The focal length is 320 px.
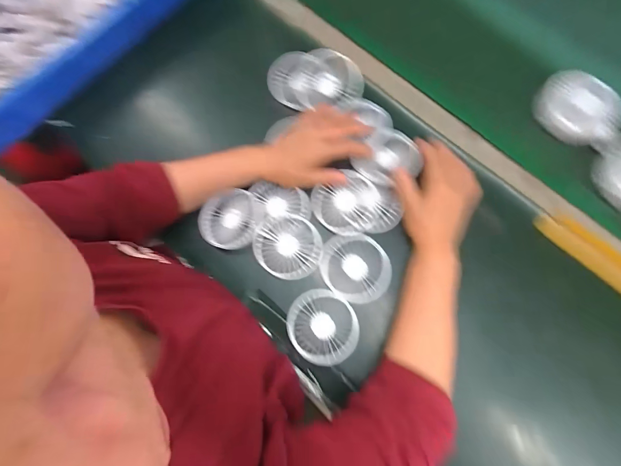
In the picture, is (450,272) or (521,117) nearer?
(450,272)

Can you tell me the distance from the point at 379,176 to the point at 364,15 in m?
0.934

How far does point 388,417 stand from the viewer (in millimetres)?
315

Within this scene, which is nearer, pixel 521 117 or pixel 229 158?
pixel 229 158

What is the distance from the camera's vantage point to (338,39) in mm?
558

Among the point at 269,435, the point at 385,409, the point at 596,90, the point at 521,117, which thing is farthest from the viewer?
the point at 521,117

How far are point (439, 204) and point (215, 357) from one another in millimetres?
308

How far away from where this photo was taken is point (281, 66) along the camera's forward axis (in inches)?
20.56

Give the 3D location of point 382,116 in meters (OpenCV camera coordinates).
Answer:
(0.107, -0.174, 0.480)

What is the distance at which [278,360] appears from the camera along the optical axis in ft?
1.244

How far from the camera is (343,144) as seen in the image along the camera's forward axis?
1.492ft

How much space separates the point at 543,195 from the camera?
452mm

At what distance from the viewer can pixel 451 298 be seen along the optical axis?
410mm

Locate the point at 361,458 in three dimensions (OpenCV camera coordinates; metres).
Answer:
(0.044, 0.196, 0.278)

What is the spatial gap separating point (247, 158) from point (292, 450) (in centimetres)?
35.1

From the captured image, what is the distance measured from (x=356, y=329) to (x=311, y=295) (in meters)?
0.074

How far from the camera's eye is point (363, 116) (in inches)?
19.29

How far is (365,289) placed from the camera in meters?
0.441

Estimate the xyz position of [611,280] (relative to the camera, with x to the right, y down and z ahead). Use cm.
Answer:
(40.3, 6.4, 43.0)

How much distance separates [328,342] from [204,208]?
0.262 meters

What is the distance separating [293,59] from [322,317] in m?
0.407

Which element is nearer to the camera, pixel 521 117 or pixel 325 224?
pixel 325 224

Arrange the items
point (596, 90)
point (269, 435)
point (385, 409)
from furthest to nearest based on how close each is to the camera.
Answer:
point (596, 90) > point (385, 409) > point (269, 435)
